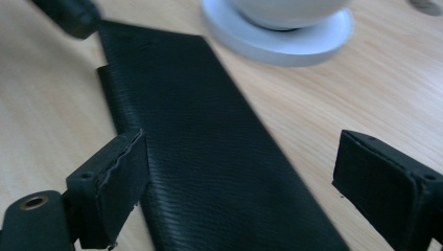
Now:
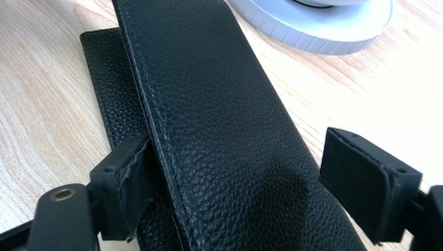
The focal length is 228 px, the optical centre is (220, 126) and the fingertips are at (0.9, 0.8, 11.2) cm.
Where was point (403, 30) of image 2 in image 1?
[364, 42]
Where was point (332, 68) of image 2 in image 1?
[302, 77]
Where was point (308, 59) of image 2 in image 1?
[280, 71]
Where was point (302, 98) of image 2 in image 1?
[276, 102]
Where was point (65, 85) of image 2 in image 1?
[86, 106]
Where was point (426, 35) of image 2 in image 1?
[385, 43]
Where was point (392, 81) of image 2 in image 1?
[357, 83]
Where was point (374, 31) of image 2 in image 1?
[335, 45]
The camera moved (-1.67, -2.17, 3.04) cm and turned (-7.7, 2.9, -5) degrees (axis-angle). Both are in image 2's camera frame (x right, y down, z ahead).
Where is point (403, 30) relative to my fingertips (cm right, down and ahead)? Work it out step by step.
Same point in image 1: (364, 42)
Lens distortion: small
Corrected for the turn = (364, 42) rotated by (7.7, -2.9, 5) degrees = (364, 22)
Parallax in x = 364 - 403 = -39 px
Pixels from centre = 364 - 220 = 144 px
Depth = (focal length · move right - pixels from centre · move ahead) / parallax = (228 · (-1.67) - 144 · 3.04) / (-39) = (-380.76 - 437.76) / (-39) = -818.52 / (-39) = 21.0 cm
Right of the camera ≈ 17.1 cm
Down from the camera ≈ -8.9 cm
From the fingertips = (right, down, depth) - fingertips = (17.1, -8.9, 21.0) - (0.9, 0.8, 11.2) = (16.2, -9.7, 9.8) cm
Between the fingers? no
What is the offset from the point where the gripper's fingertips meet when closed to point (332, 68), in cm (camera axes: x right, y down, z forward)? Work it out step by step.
Same point in image 1: (302, 77)
Lens distortion: small
Corrected for the turn = (302, 77) rotated by (7.7, -2.9, 5) degrees = (297, 52)
Parallax in x = 297 - 332 = -35 px
Pixels from centre = 297 - 220 = 77 px
Depth = (focal length · move right - pixels from centre · move ahead) / parallax = (228 · (-1.67) - 77 · 3.04) / (-35) = (-380.76 - 234.08) / (-35) = -614.84 / (-35) = 17.6 cm
Right of the camera ≈ 8.8 cm
Down from the camera ≈ -4.5 cm
From the fingertips = (right, down, depth) - fingertips = (8.8, -4.5, 17.6) - (0.9, 0.8, 11.2) = (7.9, -5.3, 6.4) cm
Between the fingers? no
